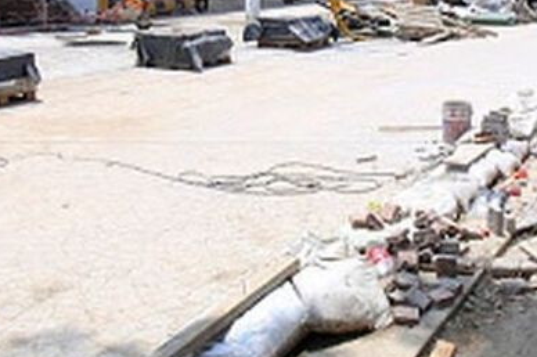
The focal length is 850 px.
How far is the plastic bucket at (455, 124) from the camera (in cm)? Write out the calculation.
Edge pixels: (453, 99), (453, 144)
Real span ≈ 40.6 cm
Span in pixels = 144 - 99 = 45 px
Distance = focal length * real span / span in pixels = 850 * 40.6 / 45 = 766.9 cm
